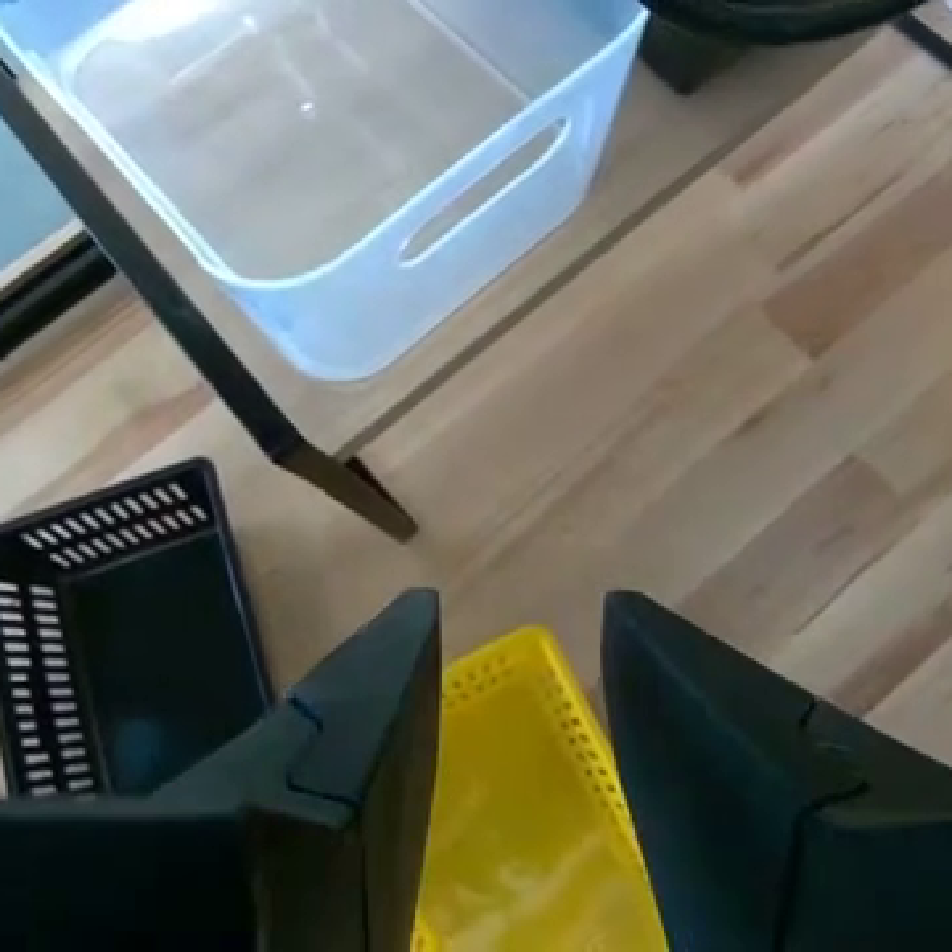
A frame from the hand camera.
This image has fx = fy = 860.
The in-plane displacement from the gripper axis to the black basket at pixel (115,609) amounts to 0.18 m left and 0.14 m down.
